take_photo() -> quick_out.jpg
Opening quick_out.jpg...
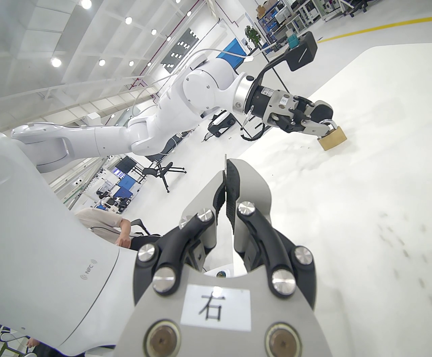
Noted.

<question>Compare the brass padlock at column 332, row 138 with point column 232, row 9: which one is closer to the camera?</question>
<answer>brass padlock at column 332, row 138</answer>
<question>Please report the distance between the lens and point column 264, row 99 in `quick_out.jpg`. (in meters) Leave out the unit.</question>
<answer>0.30</answer>
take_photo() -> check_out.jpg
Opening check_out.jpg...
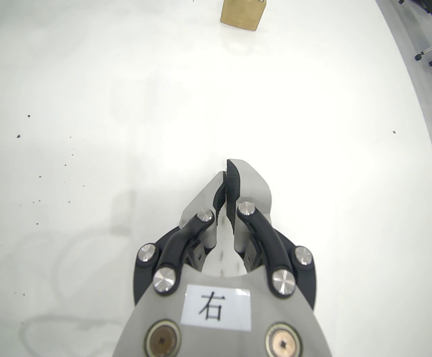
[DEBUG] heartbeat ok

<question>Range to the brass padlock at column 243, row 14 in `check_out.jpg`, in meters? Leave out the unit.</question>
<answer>0.17</answer>
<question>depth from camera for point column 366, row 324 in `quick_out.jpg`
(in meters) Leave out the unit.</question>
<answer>0.13</answer>
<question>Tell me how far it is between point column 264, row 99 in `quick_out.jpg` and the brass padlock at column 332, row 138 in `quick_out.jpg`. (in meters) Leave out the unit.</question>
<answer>0.15</answer>
